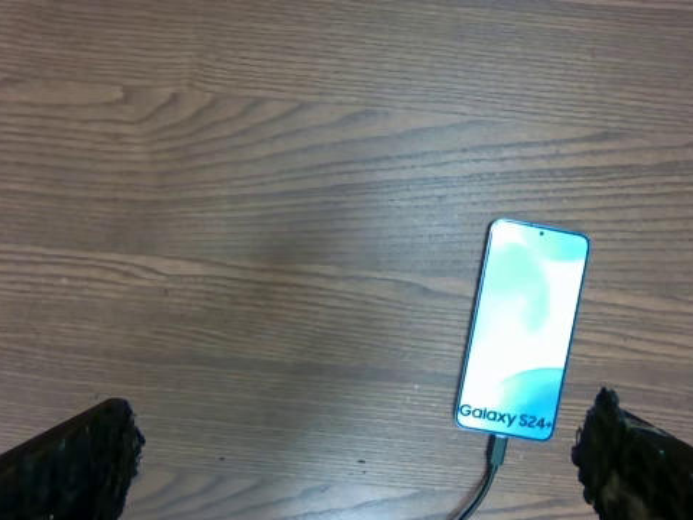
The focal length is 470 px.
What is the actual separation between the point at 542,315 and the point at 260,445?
0.232m

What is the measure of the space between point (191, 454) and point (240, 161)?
0.733ft

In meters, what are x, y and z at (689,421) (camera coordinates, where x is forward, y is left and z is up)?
(0.349, -0.266, -0.125)

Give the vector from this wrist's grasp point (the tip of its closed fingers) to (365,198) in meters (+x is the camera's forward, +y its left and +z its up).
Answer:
(0.254, -0.012, 0.079)

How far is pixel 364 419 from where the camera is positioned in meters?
0.354

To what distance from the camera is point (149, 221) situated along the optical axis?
353 millimetres

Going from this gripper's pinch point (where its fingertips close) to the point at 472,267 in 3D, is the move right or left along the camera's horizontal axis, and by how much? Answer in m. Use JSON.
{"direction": "right", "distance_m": 0.092}

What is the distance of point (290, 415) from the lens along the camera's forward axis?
13.98 inches

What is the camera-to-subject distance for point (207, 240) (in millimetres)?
352

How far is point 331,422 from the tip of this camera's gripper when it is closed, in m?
0.275

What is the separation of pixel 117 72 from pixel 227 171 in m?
0.108

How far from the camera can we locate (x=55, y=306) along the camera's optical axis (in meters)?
0.356

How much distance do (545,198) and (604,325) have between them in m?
0.107

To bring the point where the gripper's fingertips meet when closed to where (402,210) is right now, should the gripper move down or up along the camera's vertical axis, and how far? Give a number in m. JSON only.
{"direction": "up", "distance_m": 0.071}

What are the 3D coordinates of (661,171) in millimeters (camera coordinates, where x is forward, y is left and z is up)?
(344, -240, 67)

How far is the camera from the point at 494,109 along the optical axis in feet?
1.132

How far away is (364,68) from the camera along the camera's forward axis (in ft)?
1.136

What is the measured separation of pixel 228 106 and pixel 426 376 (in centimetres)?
24.9

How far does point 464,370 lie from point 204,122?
0.266 m

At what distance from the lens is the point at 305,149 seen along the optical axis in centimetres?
34.9

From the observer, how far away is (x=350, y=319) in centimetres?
35.2

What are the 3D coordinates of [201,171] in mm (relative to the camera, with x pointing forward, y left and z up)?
(351, 107, 65)
